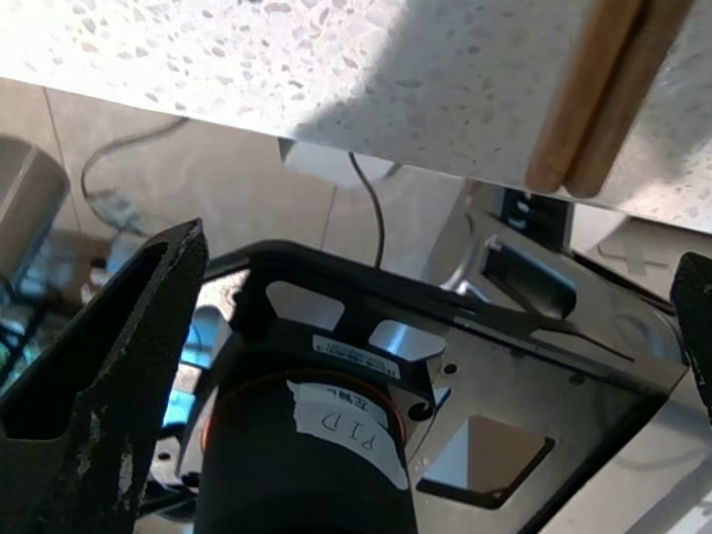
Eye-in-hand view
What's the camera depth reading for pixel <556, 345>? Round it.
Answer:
11 in
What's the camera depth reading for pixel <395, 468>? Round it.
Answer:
9 in
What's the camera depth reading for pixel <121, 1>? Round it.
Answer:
6 in
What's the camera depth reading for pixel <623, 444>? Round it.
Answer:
12 in
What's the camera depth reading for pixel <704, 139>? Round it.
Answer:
7 in
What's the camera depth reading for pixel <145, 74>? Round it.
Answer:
7 in
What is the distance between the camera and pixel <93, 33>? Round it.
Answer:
6 in
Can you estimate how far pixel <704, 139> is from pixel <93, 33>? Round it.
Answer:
6 in
